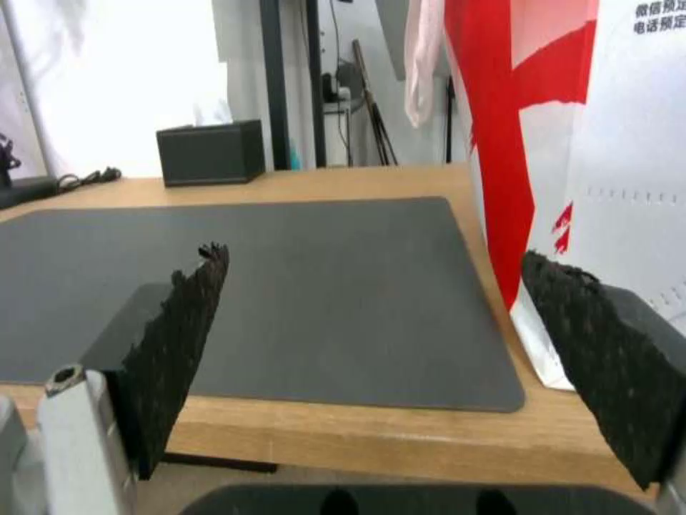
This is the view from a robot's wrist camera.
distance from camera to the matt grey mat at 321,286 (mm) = 368
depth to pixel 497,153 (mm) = 237
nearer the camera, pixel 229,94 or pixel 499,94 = pixel 499,94
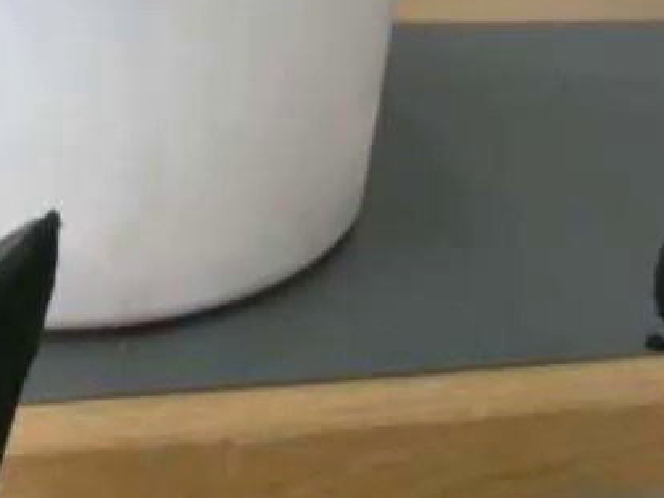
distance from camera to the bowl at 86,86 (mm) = 202
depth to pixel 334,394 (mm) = 222
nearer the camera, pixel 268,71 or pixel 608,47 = pixel 268,71
